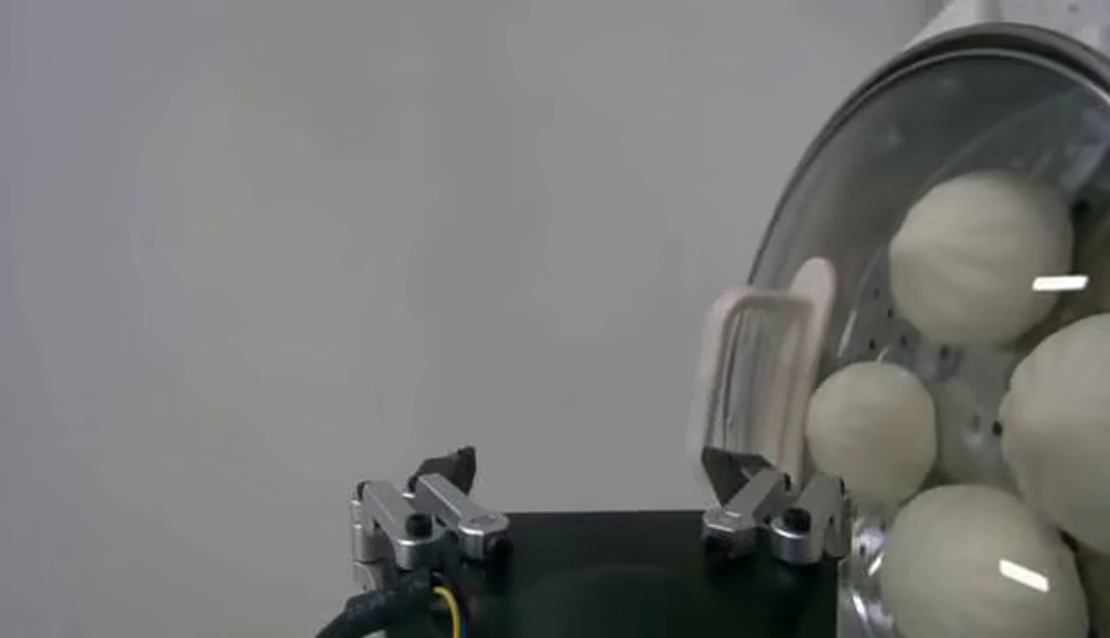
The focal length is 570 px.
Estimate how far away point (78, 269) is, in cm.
50.8
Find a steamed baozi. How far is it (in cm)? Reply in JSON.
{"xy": [980, 240], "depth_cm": 22.9}
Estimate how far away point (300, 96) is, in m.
0.503
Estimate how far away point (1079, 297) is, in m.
0.224
